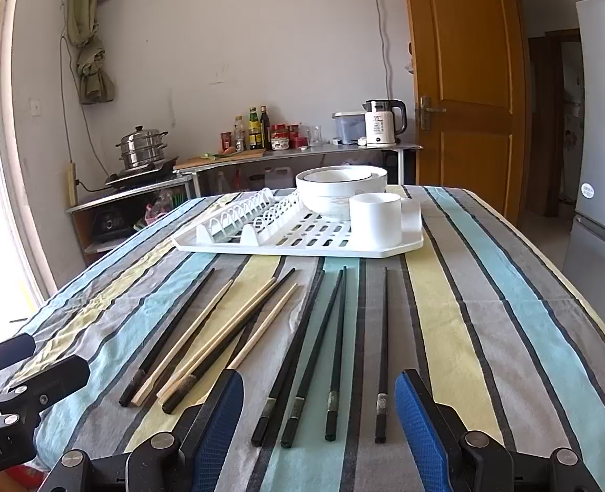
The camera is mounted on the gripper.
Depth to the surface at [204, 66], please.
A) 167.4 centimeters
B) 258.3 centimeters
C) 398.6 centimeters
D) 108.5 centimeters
A
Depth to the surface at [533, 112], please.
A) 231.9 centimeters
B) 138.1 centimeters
A
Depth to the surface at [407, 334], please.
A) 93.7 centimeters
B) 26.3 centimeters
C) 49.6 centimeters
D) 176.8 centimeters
B
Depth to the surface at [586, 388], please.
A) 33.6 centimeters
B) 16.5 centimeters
B
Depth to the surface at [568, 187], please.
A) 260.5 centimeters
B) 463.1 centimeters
A
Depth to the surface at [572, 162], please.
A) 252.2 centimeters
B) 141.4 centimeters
A
